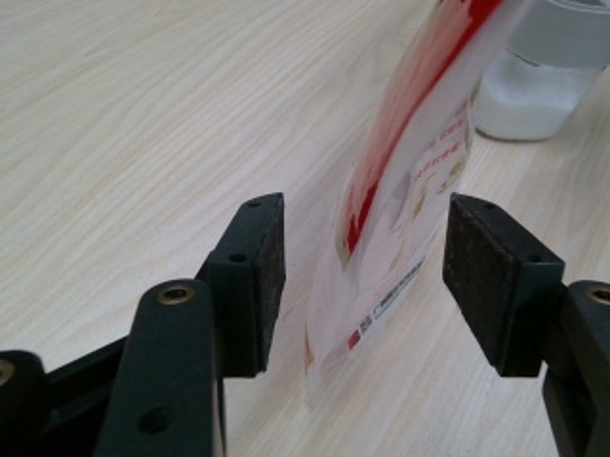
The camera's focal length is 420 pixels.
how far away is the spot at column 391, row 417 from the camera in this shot 19.4cm
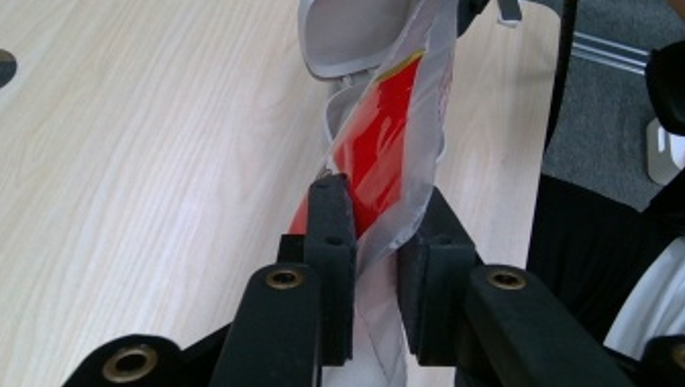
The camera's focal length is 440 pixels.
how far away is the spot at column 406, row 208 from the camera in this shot 9.6cm
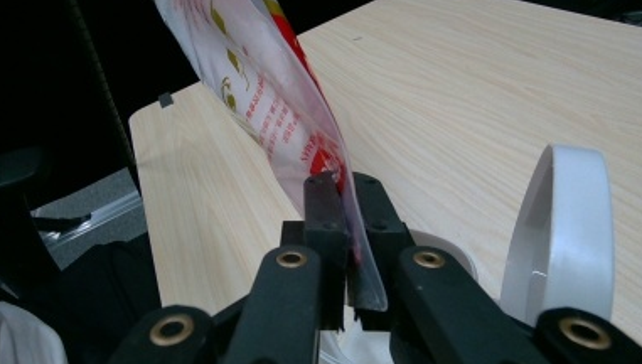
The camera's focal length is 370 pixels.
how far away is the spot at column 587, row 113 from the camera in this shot 35.8cm
